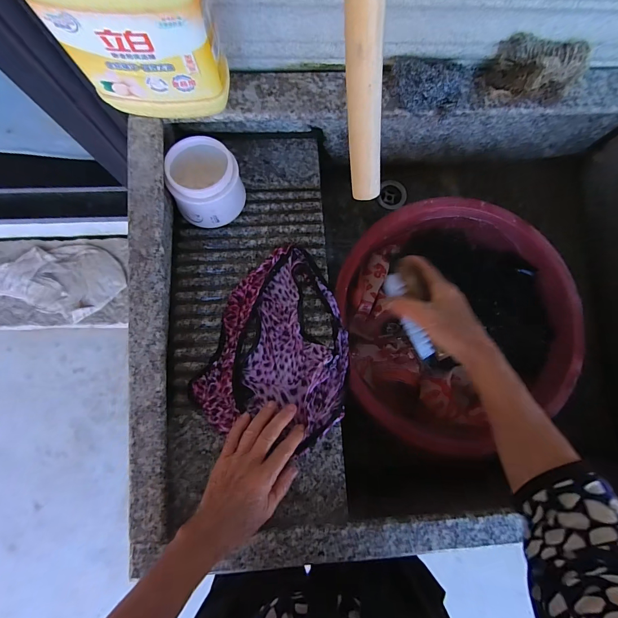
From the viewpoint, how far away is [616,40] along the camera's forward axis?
0.407 metres

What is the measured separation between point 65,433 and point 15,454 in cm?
14.3

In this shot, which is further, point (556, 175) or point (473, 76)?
point (556, 175)

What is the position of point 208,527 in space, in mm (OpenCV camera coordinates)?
(-102, 221, 335)

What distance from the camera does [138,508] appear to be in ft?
1.173

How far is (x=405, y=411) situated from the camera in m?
0.507

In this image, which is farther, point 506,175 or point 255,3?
point 506,175

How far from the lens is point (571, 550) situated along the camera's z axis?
0.261m

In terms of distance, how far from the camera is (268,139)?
53.7 cm

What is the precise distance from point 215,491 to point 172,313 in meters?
0.229

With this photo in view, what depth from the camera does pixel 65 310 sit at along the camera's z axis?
3.270ft

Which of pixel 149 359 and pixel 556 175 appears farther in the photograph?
pixel 556 175

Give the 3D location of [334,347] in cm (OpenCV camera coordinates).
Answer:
(3.5, 5.3, 45.1)

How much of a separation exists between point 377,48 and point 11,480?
4.881ft

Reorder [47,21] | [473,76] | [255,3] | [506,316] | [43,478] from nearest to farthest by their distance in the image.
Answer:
[47,21] → [255,3] → [473,76] → [506,316] → [43,478]

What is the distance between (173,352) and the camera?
43.9cm

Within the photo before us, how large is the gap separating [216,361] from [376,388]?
25.0 centimetres

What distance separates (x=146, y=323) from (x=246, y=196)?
0.796 feet

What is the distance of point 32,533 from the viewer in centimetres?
106.6

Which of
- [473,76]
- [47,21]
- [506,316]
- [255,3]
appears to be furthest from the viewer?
[506,316]

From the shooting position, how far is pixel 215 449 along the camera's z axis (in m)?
0.407

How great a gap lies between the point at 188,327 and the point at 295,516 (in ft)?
0.886

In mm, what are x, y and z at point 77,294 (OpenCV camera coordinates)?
(-696, -45, 994)
